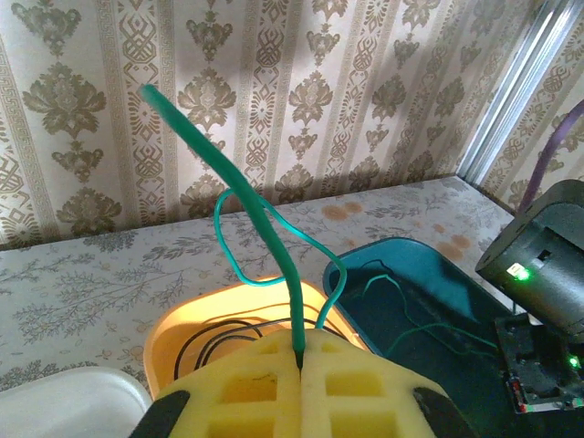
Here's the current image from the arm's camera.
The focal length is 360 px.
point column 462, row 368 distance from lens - 37.0 centimeters
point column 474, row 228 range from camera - 59.2 centimeters
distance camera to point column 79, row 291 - 36.3 centimeters
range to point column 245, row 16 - 37.5 centimeters
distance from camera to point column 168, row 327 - 28.6 centimeters
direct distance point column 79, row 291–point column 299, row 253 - 25.3 centimeters
